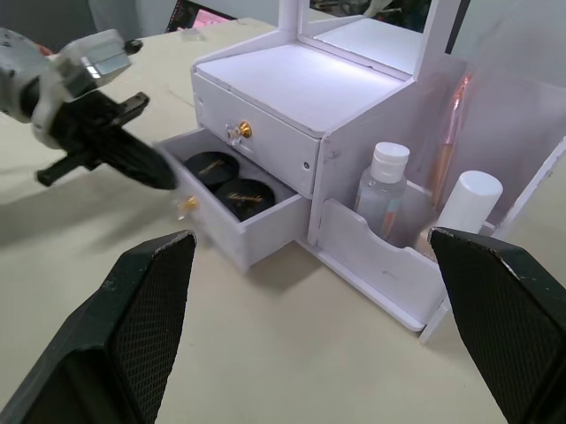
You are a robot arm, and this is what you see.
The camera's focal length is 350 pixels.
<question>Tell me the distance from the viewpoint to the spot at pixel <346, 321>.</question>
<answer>about 261 millimetres</answer>
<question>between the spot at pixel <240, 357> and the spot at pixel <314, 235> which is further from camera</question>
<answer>the spot at pixel <314, 235></answer>
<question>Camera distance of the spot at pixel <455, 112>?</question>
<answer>about 259 millimetres</answer>
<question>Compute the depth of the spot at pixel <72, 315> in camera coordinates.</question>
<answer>about 61 millimetres</answer>
